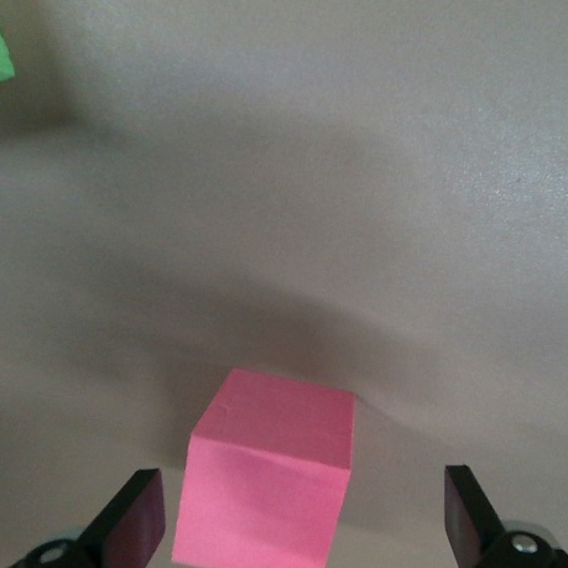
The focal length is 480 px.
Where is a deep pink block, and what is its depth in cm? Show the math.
Pixel: (266, 477)
Endpoints: (187, 460), (344, 494)
Size in the image = √((344 − 187)² + (494 − 460)²) = 161 px
Actual size ≈ 5.7 cm
Depth = focal length × actual size ÷ size in the image = 480 × 5.7 ÷ 161 = 17.0 cm
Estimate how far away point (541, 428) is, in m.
0.23
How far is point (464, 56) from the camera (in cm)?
18.3
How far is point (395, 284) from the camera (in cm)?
21.0
